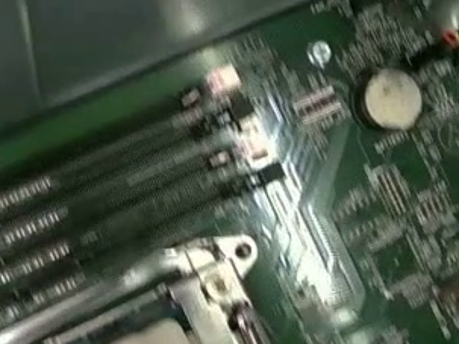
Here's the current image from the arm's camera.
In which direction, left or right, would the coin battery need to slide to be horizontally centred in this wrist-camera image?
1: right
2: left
2

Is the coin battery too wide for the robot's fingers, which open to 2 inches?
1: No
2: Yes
1

